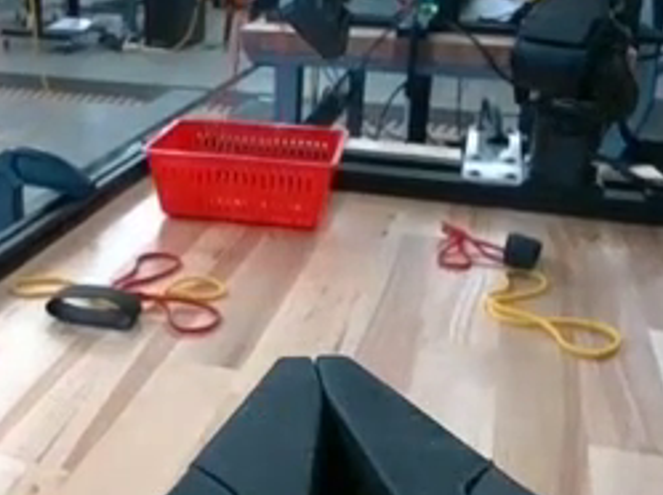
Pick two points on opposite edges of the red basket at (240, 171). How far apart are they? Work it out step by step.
Real size ≈ 14.2 cm
Opposite edges: (149, 166), (332, 179)
Apparent size = √((332 - 149)² + (179 - 166)²) = 183 px
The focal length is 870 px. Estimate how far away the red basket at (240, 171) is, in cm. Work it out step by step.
Distance from the camera = focal length × real size / apparent size = 870 × 14.2 / 183 = 67.5 cm
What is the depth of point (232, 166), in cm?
65.7
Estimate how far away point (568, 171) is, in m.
0.72
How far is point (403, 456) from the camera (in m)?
0.08
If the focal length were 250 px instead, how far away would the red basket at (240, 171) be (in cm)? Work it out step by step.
Distance from the camera = focal length × real size / apparent size = 250 × 14.2 / 183 = 19.4 cm
